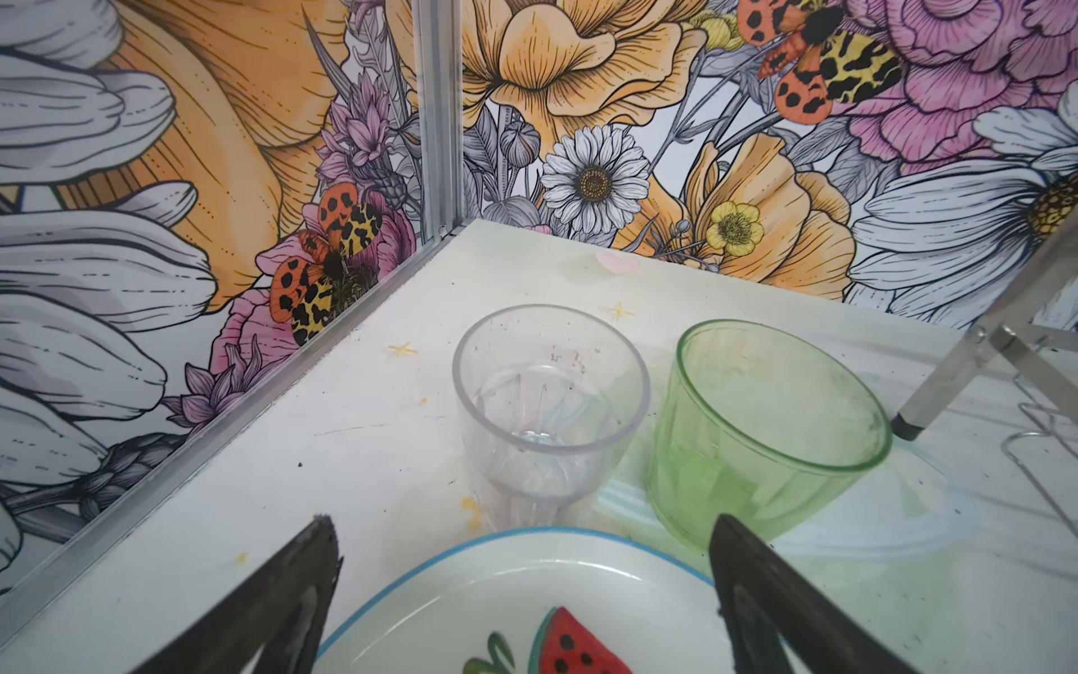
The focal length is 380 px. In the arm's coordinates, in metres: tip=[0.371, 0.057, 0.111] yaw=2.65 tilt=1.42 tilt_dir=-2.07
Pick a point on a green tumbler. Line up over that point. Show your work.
Green tumbler: at (739, 459)
Where the gripper would land: (503, 659)
Gap right in the picture ≈ 0.084 m
Gap up in the picture ≈ 0.042 m
Picture right, in the arm's axes = (cos(yaw), sin(yaw)) = (cos(2.65), sin(2.65)) = (-0.882, 0.472)
Picture up, in the arm's axes = (-sin(yaw), cos(yaw)) = (-0.472, -0.882)
Move = gap right × picture right + gap up × picture up = 0.084 × (-0.882, 0.472) + 0.042 × (-0.472, -0.882) = (-0.094, 0.003) m
Goal = tip + move = (0.371, 0.057) + (-0.094, 0.003) = (0.277, 0.060) m
Length of the move = √((-0.094)² + 0.003²) = 0.094 m
Lined up before moving (within 0.02 m)? 0.094 ≥ 0.02, so no
